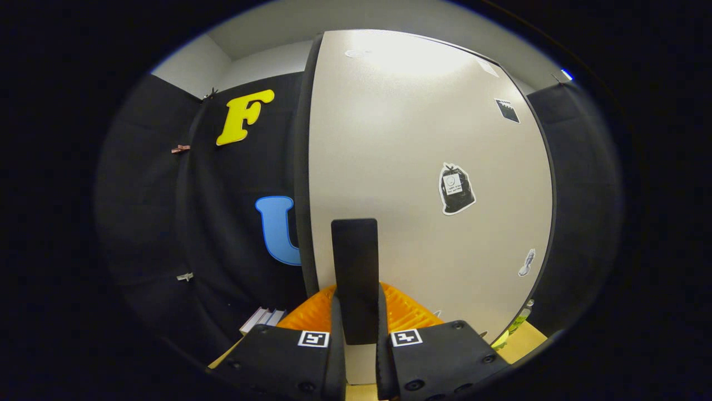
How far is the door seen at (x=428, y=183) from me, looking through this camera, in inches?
6.2 inches
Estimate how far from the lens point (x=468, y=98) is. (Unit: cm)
15.7 centimetres
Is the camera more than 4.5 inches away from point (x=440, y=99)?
yes
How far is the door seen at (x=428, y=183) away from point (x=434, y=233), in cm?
5.3 centimetres
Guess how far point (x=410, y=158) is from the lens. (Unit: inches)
6.2 inches
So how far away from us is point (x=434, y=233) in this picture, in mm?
158 millimetres
